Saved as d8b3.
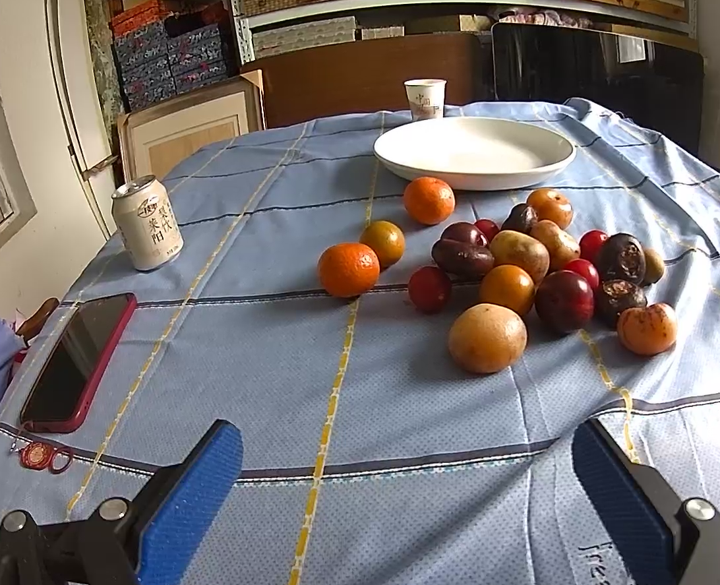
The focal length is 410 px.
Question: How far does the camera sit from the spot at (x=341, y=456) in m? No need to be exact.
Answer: 0.2 m.

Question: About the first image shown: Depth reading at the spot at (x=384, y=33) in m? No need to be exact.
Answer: 1.3 m.

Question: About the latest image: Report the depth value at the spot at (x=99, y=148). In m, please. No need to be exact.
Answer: 1.4 m.

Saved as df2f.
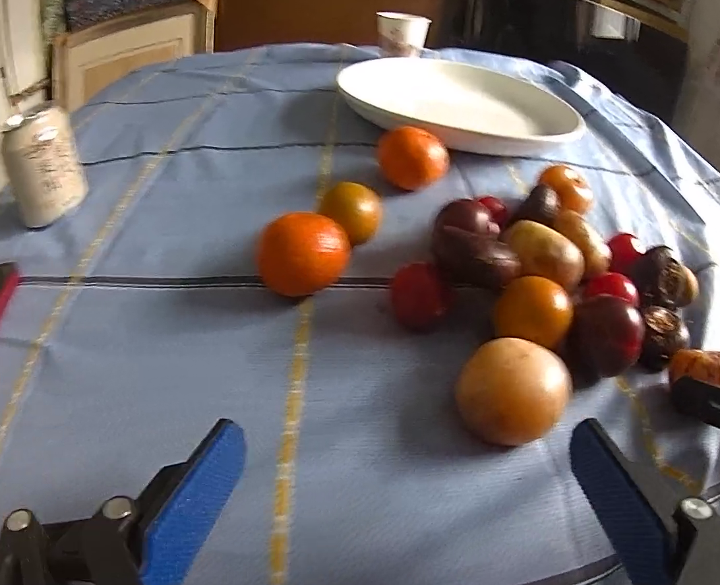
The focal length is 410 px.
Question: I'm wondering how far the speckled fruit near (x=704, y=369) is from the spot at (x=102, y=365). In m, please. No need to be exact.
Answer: 0.3 m.

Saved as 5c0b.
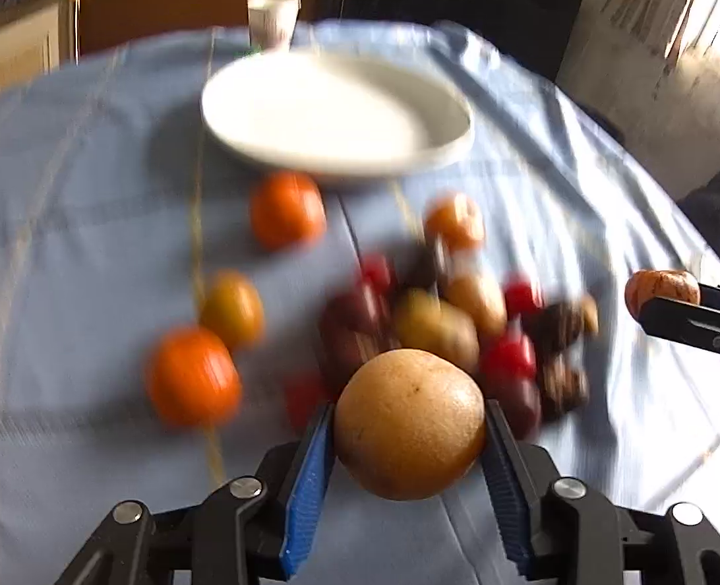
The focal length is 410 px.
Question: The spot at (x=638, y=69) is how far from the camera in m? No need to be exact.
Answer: 1.1 m.

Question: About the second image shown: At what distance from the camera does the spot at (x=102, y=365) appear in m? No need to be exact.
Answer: 0.2 m.

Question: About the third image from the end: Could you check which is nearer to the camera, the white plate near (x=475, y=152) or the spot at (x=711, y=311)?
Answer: The spot at (x=711, y=311).

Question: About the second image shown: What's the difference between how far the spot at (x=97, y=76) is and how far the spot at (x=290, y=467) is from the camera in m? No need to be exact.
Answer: 0.9 m.

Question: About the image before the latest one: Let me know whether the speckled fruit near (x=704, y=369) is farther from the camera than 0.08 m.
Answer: Yes.

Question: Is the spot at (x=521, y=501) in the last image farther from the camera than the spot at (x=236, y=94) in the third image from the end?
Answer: No.

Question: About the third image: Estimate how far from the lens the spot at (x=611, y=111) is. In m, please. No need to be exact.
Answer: 1.3 m.

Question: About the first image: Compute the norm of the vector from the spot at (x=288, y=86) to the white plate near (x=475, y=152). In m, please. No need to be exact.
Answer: 1.1 m.

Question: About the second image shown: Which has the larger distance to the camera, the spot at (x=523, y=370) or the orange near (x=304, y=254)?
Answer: The orange near (x=304, y=254).

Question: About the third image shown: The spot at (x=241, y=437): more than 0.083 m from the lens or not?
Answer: Yes.

